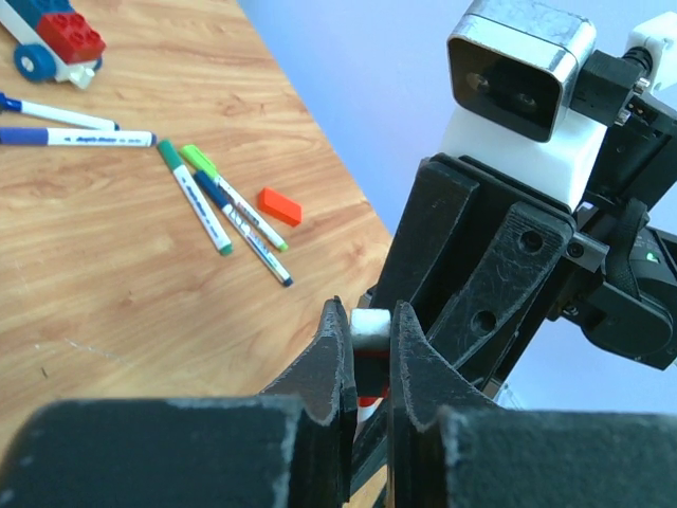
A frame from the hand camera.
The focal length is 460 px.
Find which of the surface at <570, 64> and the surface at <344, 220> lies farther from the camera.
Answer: The surface at <344, 220>.
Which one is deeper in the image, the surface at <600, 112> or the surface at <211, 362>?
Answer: The surface at <211, 362>.
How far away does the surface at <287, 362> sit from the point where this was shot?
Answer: 42.1cm.
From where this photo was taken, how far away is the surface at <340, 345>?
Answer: 10.4cm.
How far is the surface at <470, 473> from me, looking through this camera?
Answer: 3.1cm.
